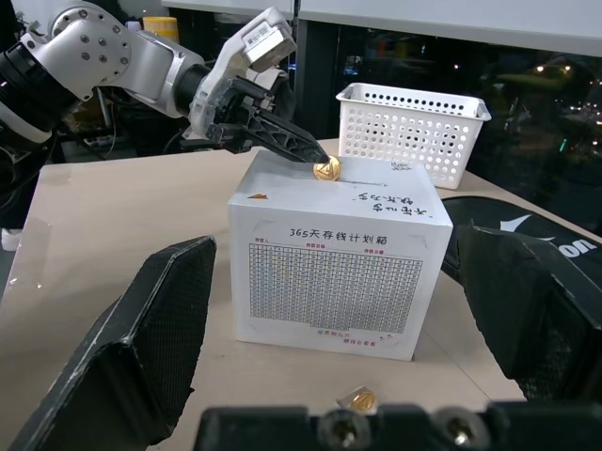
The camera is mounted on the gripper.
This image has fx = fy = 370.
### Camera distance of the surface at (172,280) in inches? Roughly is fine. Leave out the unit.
3

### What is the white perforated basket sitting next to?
It's on the table next to the white box with the printed grid, just behind it.

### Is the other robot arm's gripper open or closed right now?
Closed, on a gold coin

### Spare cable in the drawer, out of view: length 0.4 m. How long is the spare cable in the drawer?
0.4 m

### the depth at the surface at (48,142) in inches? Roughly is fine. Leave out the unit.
12

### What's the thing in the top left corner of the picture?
It's a white and black robot arm.

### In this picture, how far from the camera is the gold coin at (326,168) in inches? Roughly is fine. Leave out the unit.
12

